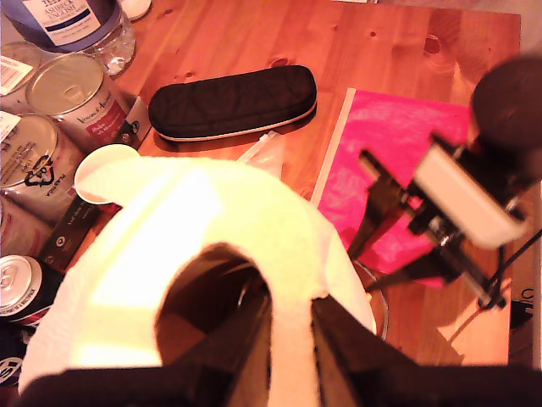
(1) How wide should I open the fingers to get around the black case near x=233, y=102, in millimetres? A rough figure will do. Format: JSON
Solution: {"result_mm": 90}
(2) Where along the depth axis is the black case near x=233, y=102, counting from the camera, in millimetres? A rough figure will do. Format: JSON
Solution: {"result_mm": 526}
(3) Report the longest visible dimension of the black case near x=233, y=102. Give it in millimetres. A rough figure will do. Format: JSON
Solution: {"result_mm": 234}
